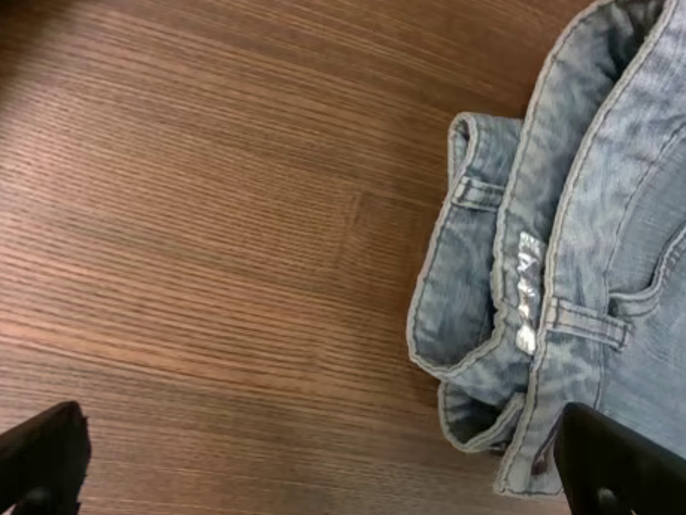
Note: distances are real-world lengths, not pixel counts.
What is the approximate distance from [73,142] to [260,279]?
0.091 meters

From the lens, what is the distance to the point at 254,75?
203 mm

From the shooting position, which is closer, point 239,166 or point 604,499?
point 604,499

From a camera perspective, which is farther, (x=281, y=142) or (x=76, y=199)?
(x=281, y=142)

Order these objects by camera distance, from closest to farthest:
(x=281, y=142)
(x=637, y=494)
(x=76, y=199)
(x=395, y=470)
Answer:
(x=637, y=494), (x=76, y=199), (x=281, y=142), (x=395, y=470)

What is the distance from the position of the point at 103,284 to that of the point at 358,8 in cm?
16.2

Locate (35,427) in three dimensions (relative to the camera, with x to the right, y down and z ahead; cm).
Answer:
(-5.1, 2.8, 7.8)

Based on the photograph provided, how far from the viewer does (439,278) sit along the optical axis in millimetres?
190

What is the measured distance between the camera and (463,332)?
19.4 cm

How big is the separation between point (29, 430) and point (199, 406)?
12.9 centimetres

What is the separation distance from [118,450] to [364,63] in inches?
7.67

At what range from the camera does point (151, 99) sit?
191 mm

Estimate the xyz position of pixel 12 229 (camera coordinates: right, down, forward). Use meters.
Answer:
(-0.125, -0.011, 0.178)

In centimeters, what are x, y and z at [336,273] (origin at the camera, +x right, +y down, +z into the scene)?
(-0.3, 0.7, 21.7)

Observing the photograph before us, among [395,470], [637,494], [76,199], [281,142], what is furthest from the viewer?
[395,470]

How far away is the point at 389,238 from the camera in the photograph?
22.4cm

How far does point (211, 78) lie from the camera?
0.198m

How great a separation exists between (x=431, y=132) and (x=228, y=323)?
12.7 centimetres

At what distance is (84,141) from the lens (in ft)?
0.605

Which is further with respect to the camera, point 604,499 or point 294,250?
point 294,250

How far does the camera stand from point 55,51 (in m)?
0.180

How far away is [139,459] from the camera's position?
7.65 inches

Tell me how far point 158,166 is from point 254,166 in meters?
0.039
